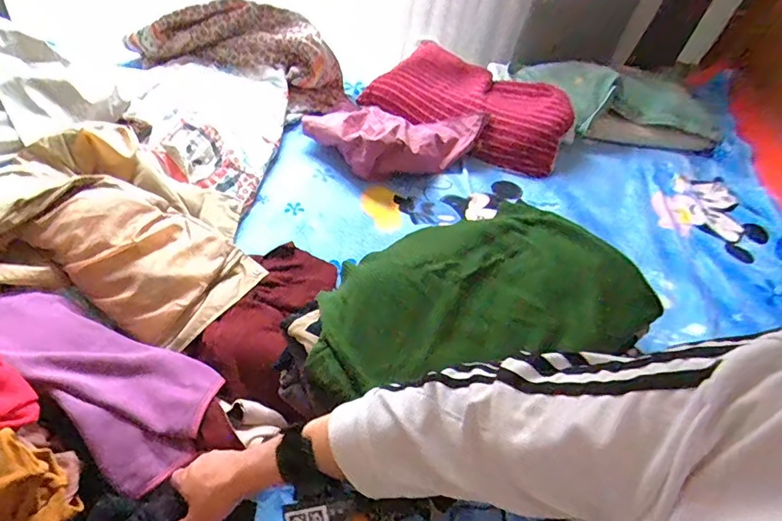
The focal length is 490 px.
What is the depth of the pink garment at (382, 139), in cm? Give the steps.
Edges: (301, 124), (486, 124)
Real span ≈ 39.9 cm
Span in the image = 486 - 301 = 185 px
Depth = focal length * real span / span in the image = 490 * 39.9 / 185 = 105.7 cm
